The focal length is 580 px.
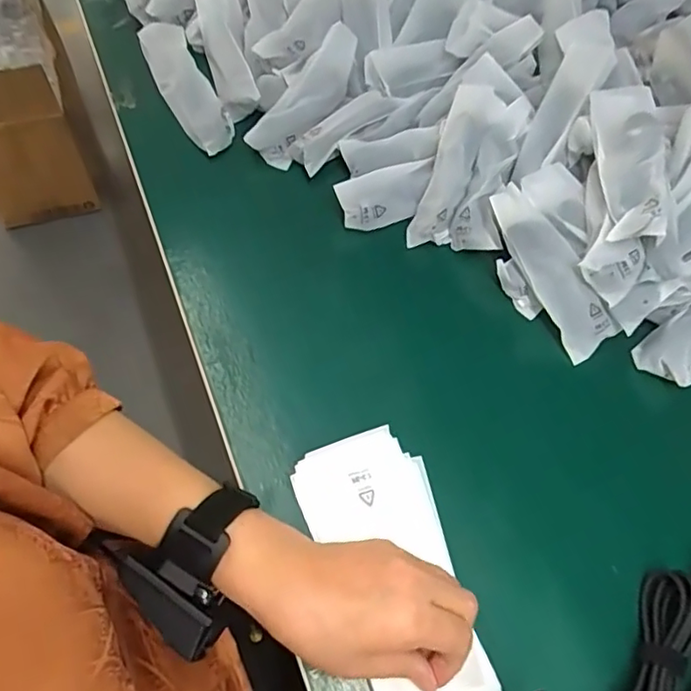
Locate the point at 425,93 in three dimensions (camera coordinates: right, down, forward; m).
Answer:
(0.080, -0.249, 0.571)

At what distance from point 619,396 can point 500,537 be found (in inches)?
7.21

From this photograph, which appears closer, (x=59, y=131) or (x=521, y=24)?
(x=521, y=24)

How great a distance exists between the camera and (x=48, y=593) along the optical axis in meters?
0.233

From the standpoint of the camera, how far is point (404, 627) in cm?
30.0

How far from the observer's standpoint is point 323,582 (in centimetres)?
31.5

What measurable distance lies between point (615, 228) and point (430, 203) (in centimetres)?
15.3

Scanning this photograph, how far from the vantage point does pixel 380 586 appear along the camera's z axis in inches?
12.19

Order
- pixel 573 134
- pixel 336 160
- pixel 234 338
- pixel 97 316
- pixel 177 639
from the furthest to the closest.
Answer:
pixel 97 316
pixel 336 160
pixel 573 134
pixel 234 338
pixel 177 639

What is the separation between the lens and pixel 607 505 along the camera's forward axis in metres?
0.558

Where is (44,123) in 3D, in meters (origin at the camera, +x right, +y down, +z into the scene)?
(-0.662, -0.489, 1.265)

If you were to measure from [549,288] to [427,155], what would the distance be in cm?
16.8

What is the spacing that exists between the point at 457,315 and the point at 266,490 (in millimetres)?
266

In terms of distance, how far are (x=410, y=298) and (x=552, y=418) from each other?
7.28 inches

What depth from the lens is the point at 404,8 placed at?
586 millimetres

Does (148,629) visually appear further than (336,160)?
No

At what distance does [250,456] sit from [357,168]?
28.4cm

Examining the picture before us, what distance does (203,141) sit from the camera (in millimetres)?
543

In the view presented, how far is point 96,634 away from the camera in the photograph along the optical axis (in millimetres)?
243

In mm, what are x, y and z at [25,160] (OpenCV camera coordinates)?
(-747, -433, 1342)

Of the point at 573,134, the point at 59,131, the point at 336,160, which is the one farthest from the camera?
the point at 59,131

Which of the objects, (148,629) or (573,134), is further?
(573,134)

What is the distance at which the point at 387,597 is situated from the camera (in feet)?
1.001
